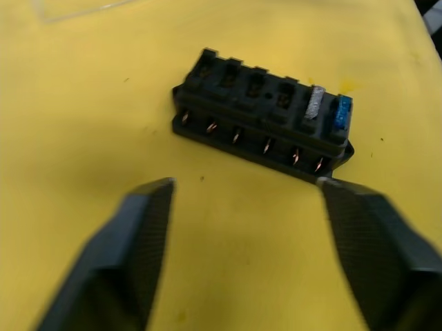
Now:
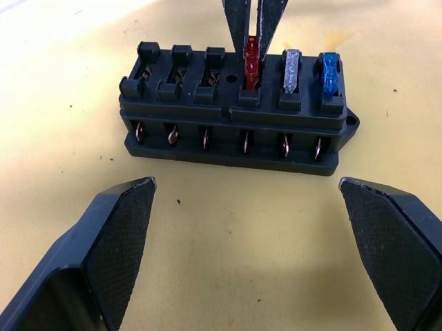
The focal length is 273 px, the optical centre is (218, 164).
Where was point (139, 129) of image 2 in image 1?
[186, 116]
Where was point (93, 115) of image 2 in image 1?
[144, 93]
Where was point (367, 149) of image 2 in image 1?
[351, 176]
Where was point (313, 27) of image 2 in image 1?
[333, 71]
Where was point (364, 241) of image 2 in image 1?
on the gripper
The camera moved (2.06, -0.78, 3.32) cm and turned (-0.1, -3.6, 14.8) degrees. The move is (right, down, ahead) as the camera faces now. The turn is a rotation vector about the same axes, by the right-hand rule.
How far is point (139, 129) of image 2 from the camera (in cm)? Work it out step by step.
Same point in image 1: (186, 116)
Lens distortion: small
Corrected for the turn = (186, 116) rotated by (0.1, 3.6, -14.8) degrees = (192, 123)
Parallax in x = 192 - 139 = 53 px
Pixels from centre = 192 - 218 = -26 px
Depth = (focal length * move right - pixels from centre * move ahead) / parallax = (273 * 2.06 - (-26) * 3.32) / 53 = (562.38 - (-86.32)) / 53 = 648.7 / 53 = 12.2 cm
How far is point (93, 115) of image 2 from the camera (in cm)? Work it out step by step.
Same point in image 1: (144, 93)
Lens distortion: small
Corrected for the turn = (144, 93) rotated by (0.1, 3.6, -14.8) degrees = (147, 112)
Parallax in x = 147 - 93 = 54 px
Pixels from centre = 147 - 218 = -71 px
Depth = (focal length * move right - pixels from centre * move ahead) / parallax = (273 * 2.06 - (-71) * 3.32) / 54 = (562.38 - (-235.72)) / 54 = 798.1 / 54 = 14.8 cm
